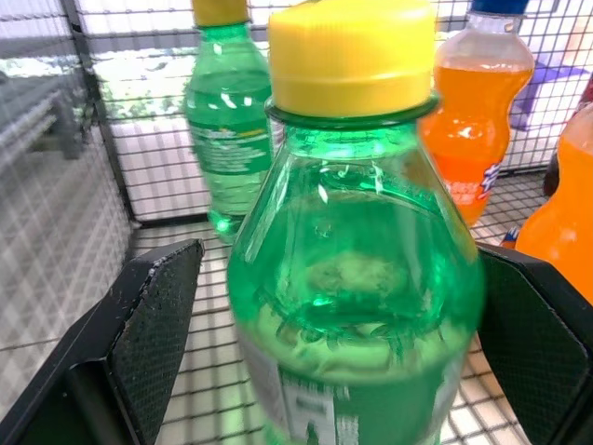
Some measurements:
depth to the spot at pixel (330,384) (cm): 8
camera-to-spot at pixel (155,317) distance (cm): 7
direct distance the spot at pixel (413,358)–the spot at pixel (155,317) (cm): 5
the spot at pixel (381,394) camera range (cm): 8
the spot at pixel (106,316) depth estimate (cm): 6
